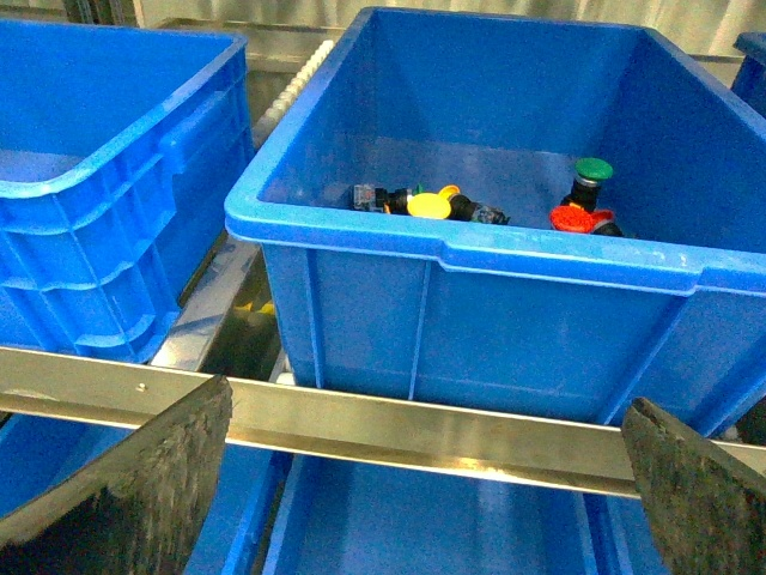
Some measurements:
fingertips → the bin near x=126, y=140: 30.5 cm
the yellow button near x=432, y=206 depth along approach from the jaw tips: 38.7 cm
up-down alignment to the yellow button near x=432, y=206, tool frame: down: 9.7 cm
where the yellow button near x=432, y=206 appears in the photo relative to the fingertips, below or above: above
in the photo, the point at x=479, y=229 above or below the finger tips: above
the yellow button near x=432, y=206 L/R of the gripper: right
